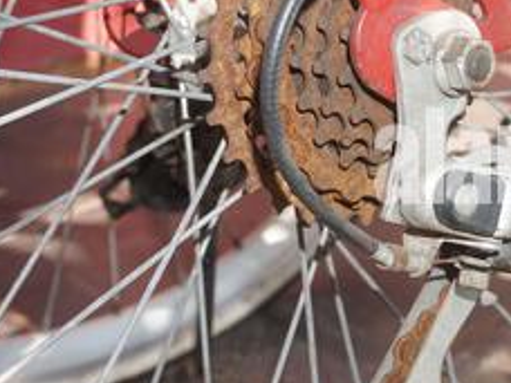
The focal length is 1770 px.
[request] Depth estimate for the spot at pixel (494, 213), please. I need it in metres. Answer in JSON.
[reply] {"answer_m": 0.577}
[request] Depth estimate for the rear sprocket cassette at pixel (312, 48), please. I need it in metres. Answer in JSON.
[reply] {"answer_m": 0.577}
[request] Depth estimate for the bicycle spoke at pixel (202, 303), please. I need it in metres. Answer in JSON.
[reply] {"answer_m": 0.712}
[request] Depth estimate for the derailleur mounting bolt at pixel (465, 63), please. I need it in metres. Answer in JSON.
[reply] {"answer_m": 0.570}
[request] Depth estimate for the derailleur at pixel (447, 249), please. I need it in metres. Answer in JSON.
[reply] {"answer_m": 0.611}
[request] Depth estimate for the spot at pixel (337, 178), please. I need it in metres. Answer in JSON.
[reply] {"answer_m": 0.591}
